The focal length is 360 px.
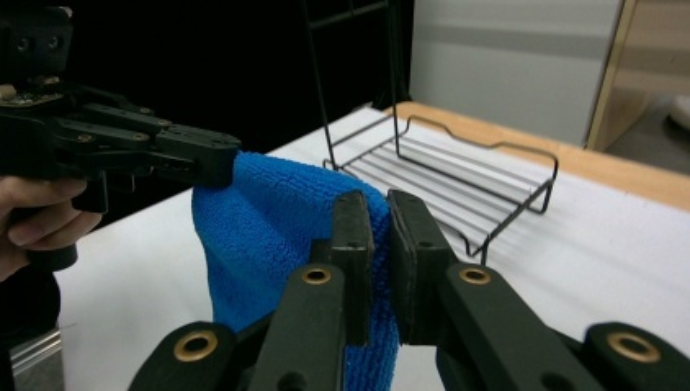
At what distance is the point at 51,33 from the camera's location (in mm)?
189

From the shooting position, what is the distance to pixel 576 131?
1341 mm

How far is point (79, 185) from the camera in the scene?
0.180 meters

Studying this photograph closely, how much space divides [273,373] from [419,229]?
0.163 feet

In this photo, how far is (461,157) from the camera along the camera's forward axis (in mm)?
459

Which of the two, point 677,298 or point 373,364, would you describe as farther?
point 677,298

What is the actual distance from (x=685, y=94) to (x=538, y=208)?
1.151 metres

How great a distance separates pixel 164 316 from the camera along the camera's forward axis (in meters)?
0.320

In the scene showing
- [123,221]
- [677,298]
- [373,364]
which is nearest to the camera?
[373,364]

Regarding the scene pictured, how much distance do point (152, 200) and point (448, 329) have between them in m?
1.501

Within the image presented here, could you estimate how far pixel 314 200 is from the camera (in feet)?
0.425

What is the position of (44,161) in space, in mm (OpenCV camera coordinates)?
(-139, -16, 164)

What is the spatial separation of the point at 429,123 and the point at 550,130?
1084 millimetres

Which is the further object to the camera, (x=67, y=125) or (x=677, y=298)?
(x=677, y=298)

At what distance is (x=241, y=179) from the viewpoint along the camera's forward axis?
0.587 feet

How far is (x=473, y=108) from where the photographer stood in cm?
164.8

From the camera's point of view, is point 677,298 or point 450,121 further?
point 450,121

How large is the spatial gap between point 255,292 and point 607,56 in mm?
1439

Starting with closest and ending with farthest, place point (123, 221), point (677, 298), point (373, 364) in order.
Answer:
point (373, 364) < point (677, 298) < point (123, 221)

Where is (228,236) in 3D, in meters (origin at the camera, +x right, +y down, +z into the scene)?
(-0.058, 0.020, 0.176)

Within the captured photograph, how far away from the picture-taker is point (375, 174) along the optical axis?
461 millimetres

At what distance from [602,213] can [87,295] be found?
515 mm

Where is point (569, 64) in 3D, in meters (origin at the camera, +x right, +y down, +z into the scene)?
(0.796, -0.464, 1.250)
